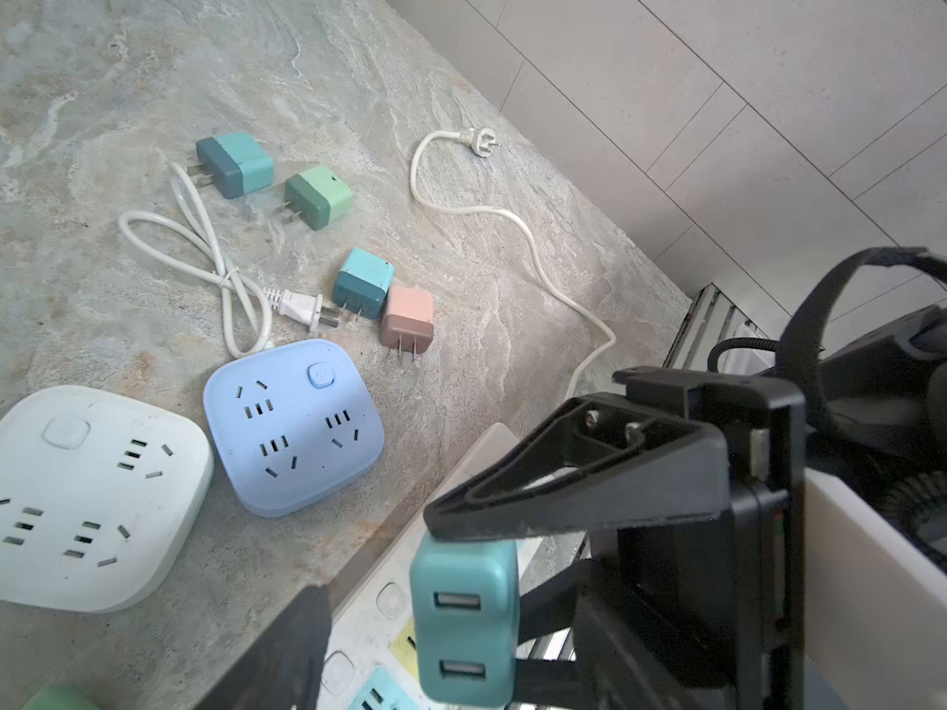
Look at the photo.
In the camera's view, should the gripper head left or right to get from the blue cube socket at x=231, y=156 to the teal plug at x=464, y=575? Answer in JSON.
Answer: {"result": "right"}
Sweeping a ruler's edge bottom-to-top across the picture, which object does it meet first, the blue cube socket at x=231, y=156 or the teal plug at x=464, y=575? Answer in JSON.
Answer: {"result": "the teal plug"}
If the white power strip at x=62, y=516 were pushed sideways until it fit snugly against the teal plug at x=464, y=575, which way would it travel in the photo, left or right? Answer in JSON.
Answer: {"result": "right"}
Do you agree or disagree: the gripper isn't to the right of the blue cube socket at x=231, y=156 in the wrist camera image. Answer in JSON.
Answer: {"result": "disagree"}
